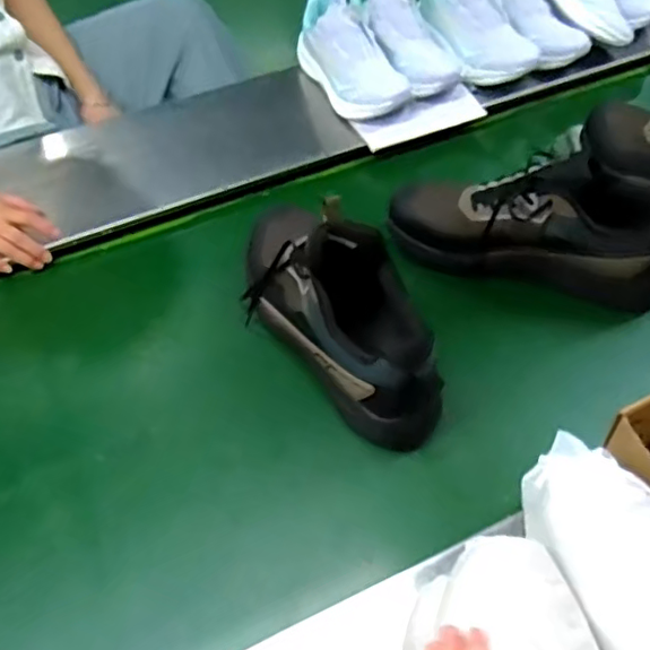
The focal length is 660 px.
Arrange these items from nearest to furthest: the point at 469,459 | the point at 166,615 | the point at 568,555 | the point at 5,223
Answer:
1. the point at 568,555
2. the point at 166,615
3. the point at 469,459
4. the point at 5,223

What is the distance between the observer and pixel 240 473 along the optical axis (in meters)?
0.661

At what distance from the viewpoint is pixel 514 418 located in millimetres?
693

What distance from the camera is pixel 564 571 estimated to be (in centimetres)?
45.8

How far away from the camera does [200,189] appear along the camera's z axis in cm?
94.4

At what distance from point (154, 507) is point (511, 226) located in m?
0.484

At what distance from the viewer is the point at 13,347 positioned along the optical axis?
33.09 inches

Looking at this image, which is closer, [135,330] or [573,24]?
[135,330]

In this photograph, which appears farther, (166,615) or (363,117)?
(363,117)

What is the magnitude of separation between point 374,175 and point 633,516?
62.6 centimetres

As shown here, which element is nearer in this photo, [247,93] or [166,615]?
[166,615]

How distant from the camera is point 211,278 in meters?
0.889

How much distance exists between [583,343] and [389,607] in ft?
1.294

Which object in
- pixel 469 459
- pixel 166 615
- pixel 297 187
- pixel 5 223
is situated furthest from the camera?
pixel 297 187

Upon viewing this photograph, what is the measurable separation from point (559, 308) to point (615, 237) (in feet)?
0.427

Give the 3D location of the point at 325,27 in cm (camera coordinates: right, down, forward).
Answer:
(0.0, -41.5, 94.3)

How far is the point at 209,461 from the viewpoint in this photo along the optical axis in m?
0.672

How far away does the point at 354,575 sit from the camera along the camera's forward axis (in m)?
0.606

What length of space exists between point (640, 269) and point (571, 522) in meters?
0.361

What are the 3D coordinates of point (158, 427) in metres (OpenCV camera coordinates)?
(-0.174, 0.108, 0.696)

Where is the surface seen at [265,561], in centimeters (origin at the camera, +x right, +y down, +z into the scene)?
(-5.6, 22.3, 61.8)

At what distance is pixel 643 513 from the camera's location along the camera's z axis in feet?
1.512

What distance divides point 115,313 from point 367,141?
42.2 cm
